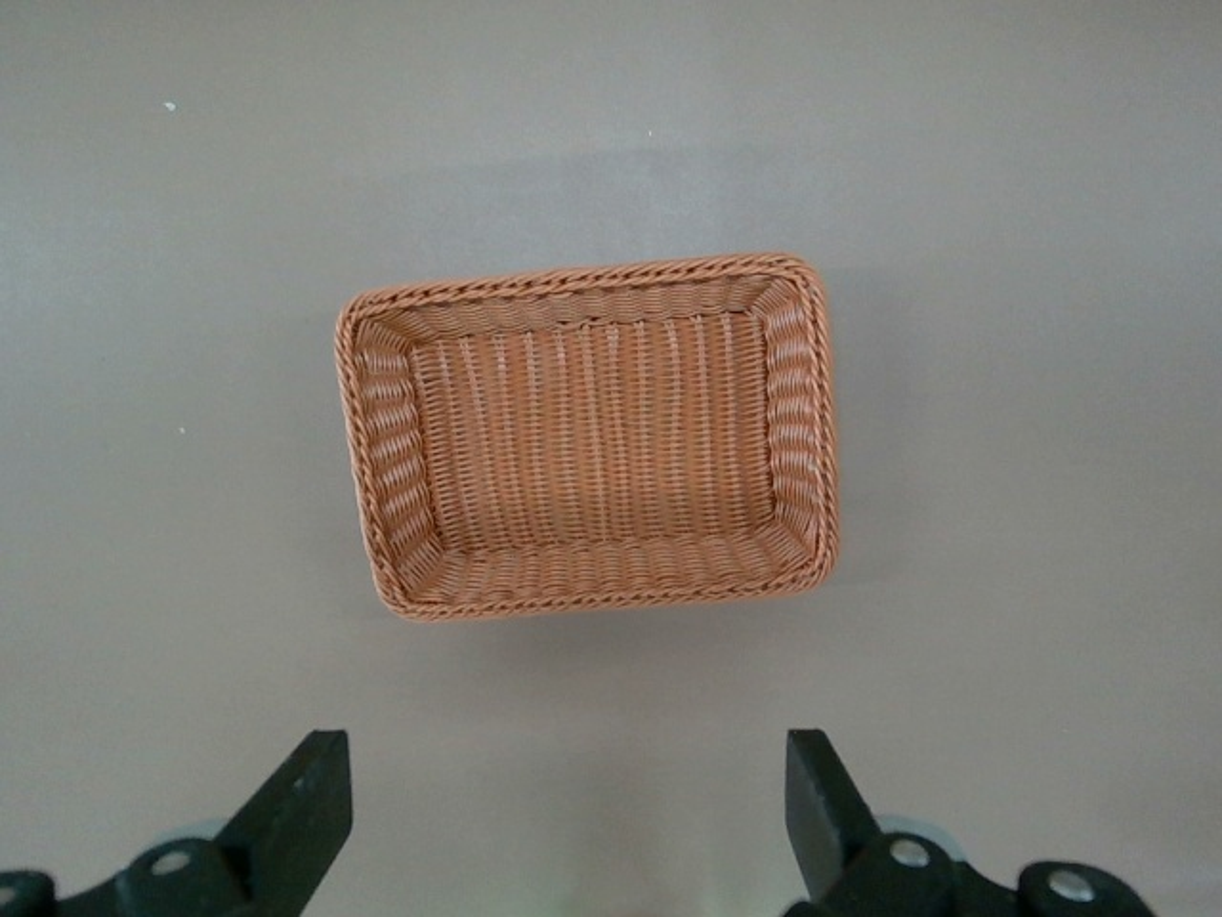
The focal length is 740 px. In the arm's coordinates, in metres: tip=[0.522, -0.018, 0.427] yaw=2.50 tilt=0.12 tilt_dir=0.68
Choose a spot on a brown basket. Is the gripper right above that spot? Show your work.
Brown basket: at (587, 438)
Spot straight below the gripper: (619, 436)
Offset right in the picture ≈ -0.026 m
Offset up in the picture ≈ -0.002 m
Picture right, in the arm's axes = (cos(yaw), sin(yaw)) = (cos(2.50), sin(2.50)) = (-0.801, 0.598)
Picture up, in the arm's axes = (-sin(yaw), cos(yaw)) = (-0.598, -0.801)
Move = offset right * picture right + offset up * picture up = -0.026 * (-0.801, 0.598) + (-0.002) * (-0.598, -0.801) = (0.022, -0.014) m
Target = tip + move = (0.522, -0.018) + (0.022, -0.014) = (0.544, -0.032) m
Distance to move = sqrt(0.022^2 + (-0.014)^2) = 0.026 m
Lined up (within 0.02 m)? 0.026 >= 0.02, so no
